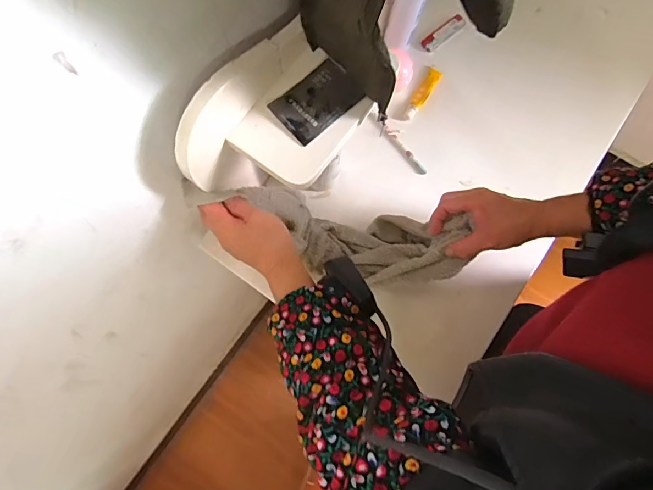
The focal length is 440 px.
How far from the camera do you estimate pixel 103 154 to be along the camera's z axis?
399mm

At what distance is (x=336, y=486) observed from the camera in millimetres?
309

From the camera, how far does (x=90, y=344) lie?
566 millimetres

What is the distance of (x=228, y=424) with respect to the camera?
120.8 cm

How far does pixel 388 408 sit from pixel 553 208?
29.7 centimetres

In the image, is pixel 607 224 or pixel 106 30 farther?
pixel 607 224

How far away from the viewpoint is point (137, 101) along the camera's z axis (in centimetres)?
39.1

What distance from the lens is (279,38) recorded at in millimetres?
452

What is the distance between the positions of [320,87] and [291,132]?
0.198ft

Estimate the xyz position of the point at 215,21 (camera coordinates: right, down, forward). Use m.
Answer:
(-0.105, -0.212, 0.415)

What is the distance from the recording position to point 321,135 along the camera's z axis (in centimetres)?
44.9

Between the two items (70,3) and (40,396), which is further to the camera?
(40,396)

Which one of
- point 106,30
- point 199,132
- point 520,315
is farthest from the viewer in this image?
point 520,315

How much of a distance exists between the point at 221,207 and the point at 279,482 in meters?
0.968

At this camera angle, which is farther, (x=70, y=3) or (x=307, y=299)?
(x=307, y=299)

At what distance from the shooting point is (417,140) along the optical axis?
643mm

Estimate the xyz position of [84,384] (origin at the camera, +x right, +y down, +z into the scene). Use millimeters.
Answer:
(-348, 201, 630)

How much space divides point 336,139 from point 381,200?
0.638ft

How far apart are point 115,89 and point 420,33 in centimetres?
50.0

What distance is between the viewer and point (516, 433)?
0.224m

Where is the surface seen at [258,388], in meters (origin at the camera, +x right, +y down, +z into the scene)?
(-0.191, 0.404, 1.230)

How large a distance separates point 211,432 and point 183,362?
299mm

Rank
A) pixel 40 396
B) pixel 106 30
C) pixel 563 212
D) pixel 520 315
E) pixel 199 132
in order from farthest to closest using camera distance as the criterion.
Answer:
pixel 520 315
pixel 40 396
pixel 563 212
pixel 199 132
pixel 106 30
